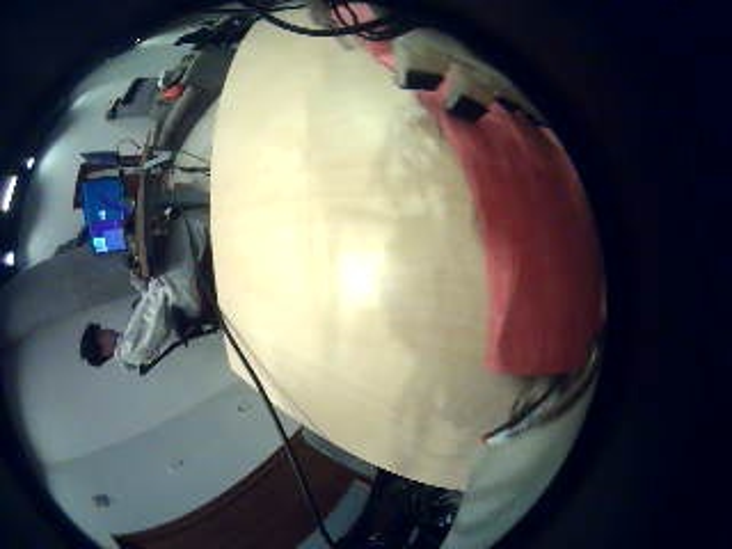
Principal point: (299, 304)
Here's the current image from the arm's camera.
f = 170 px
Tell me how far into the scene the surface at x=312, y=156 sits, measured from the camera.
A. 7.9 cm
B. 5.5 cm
A.
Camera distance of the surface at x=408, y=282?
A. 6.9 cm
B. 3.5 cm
A.
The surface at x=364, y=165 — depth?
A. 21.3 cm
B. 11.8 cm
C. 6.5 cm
C.
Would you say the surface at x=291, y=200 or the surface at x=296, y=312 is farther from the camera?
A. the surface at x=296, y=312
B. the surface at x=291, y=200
A.
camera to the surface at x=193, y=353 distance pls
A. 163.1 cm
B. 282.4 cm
A.
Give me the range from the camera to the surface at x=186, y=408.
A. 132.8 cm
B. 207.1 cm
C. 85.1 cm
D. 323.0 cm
A.
